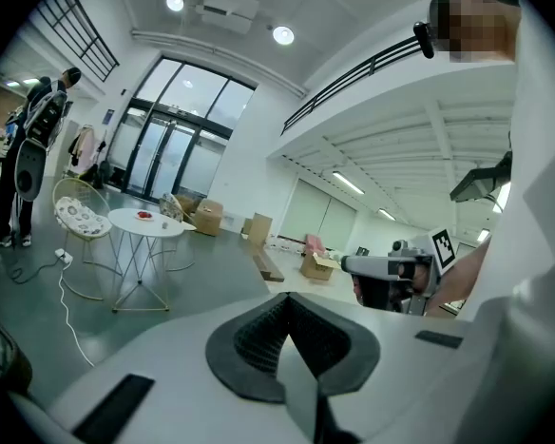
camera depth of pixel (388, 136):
1.58 m
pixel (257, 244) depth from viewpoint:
4.33 m
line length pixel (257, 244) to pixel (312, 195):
2.63 m
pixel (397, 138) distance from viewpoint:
1.51 m
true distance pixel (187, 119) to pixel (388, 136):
4.80 m
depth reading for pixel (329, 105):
1.68 m
